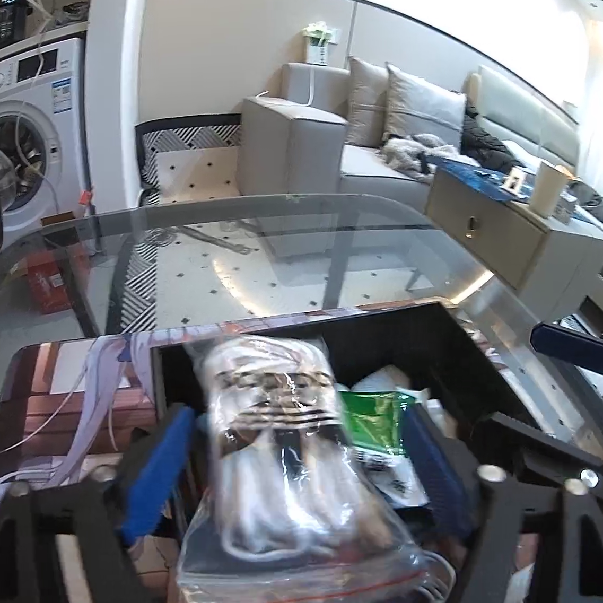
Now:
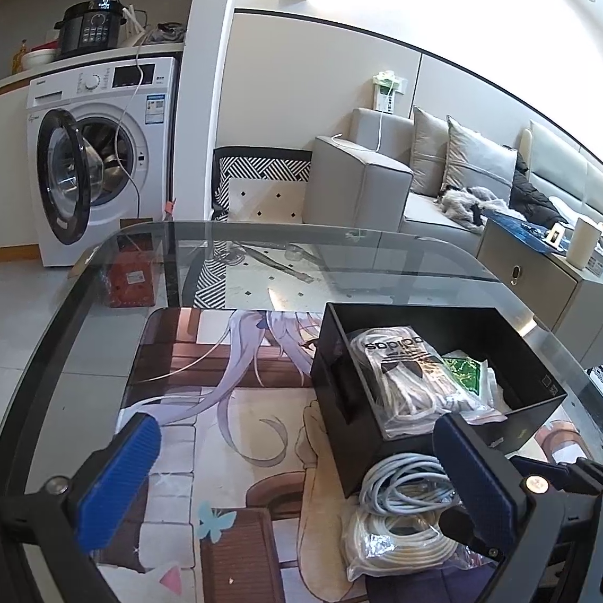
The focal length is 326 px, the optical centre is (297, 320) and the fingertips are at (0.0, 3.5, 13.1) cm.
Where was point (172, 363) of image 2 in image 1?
[25, 424]
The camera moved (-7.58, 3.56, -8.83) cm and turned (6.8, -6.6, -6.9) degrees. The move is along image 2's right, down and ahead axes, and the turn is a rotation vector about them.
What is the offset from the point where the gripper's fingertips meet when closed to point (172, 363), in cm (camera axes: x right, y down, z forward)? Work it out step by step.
Match in image 1: (25, 424)
Lens distortion: too large to triangulate
Depth ≈ 26.6 cm
Right of the camera ≈ -10.9 cm
Down from the camera ≈ 3.7 cm
From the fingertips = (right, down, depth) - fingertips = (-10.9, 3.7, 26.6) - (0.0, 3.5, 13.1) = (-10.9, 0.2, 13.5) cm
Between the fingers? no
